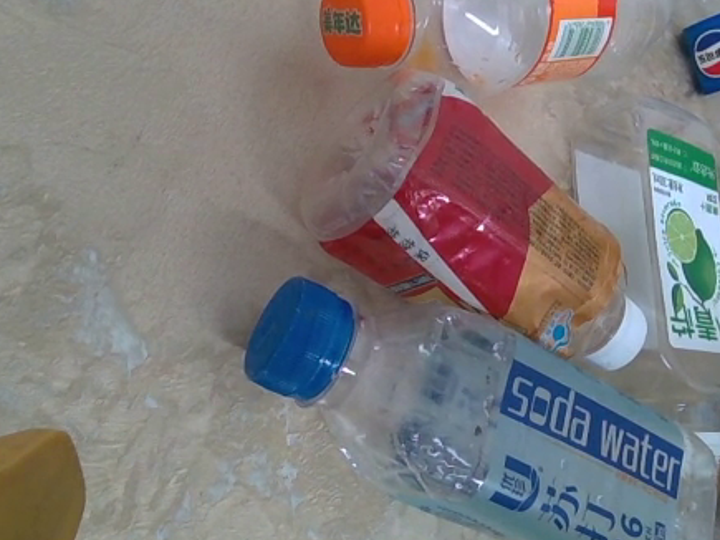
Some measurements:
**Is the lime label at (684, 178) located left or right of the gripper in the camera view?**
right

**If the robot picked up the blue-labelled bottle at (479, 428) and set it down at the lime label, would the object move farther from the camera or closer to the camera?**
farther

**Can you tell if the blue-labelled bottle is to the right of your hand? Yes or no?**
yes

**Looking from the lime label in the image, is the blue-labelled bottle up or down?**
down

